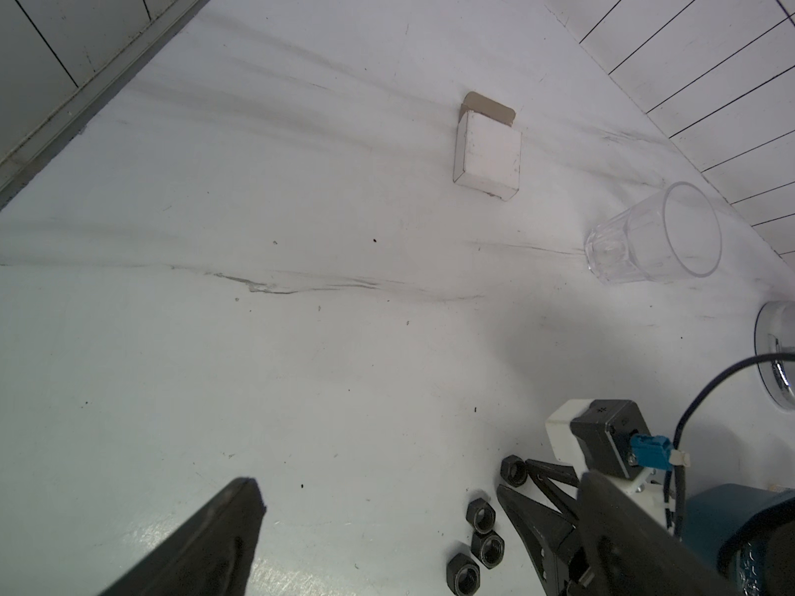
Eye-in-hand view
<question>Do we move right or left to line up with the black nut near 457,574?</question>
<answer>Right.</answer>
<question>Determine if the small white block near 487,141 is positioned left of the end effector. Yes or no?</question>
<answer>No.</answer>
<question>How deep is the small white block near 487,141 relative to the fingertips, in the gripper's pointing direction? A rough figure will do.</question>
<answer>About 28 cm.</answer>
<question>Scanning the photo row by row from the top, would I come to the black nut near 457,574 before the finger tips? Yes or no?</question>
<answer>No.</answer>
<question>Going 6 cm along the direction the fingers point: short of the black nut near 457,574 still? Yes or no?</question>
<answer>Yes.</answer>
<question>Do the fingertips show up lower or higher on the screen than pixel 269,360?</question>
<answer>Lower.</answer>
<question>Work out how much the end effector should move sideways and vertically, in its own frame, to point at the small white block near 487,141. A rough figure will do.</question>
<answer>8 cm right / 7 cm up.</answer>
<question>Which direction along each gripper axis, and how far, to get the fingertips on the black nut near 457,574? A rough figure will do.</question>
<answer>4 cm right / 20 cm down / 8 cm forward.</answer>
